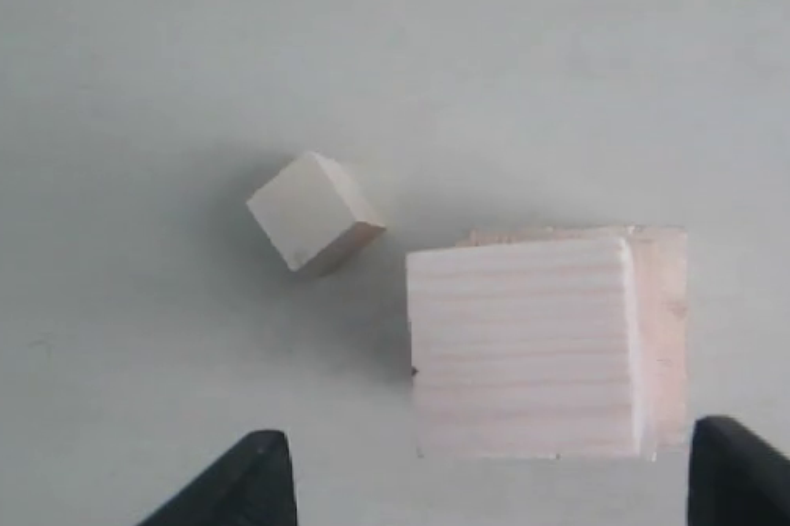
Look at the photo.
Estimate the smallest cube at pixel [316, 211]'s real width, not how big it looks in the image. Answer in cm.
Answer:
5.2 cm
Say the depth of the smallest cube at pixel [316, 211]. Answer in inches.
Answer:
13.8 in
